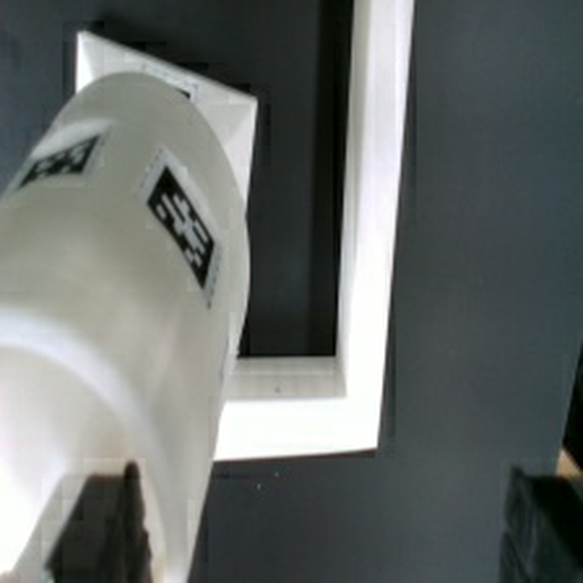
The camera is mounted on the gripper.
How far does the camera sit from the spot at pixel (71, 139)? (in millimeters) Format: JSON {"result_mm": 119}
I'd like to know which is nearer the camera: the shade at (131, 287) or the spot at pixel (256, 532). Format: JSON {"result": "shade at (131, 287)"}
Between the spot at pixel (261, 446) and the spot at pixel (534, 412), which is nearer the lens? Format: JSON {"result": "spot at pixel (261, 446)"}
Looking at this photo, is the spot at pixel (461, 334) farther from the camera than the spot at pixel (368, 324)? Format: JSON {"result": true}
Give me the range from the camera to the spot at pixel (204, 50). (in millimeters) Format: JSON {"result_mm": 212}
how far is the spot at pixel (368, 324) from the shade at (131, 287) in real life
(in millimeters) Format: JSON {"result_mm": 153}
